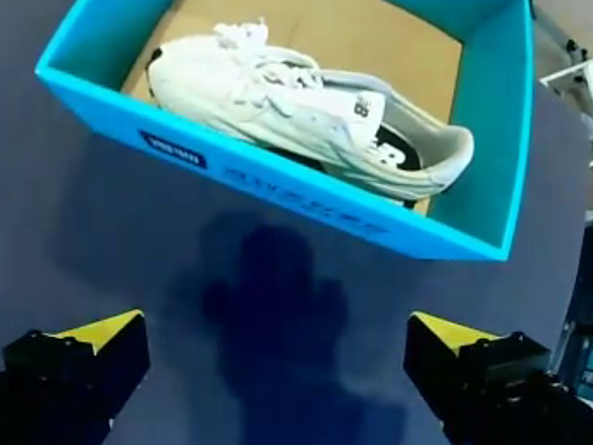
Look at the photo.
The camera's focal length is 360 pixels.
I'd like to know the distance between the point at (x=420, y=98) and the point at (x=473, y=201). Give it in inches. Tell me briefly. Straight line: 5.9 inches.
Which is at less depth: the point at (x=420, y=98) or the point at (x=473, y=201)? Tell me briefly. The point at (x=473, y=201) is in front.
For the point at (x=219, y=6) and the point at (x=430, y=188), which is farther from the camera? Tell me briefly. Farther: the point at (x=219, y=6)
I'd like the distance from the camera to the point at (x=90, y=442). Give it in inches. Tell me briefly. Approximately 2.5 inches.
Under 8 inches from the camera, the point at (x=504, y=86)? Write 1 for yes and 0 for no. 0
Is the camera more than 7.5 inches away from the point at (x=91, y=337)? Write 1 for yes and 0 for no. 0
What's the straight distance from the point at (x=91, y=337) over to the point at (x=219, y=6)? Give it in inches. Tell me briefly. Around 15.0 inches.
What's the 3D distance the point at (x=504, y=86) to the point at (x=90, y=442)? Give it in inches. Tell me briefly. The distance is about 15.6 inches.
